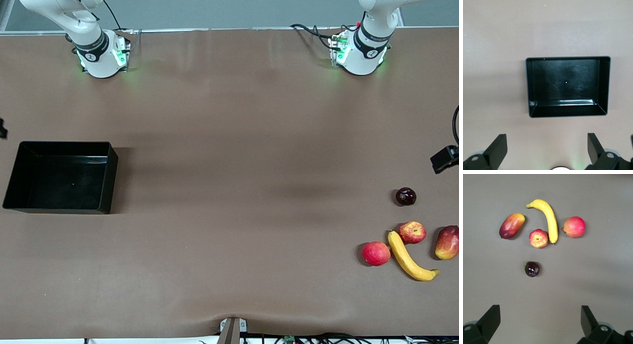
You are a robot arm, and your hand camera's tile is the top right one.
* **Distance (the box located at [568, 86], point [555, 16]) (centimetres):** 30.2
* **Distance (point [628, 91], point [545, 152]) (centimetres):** 51.5
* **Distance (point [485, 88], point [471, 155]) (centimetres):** 37.4
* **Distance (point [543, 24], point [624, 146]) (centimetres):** 71.8
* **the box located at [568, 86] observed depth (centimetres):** 63.1
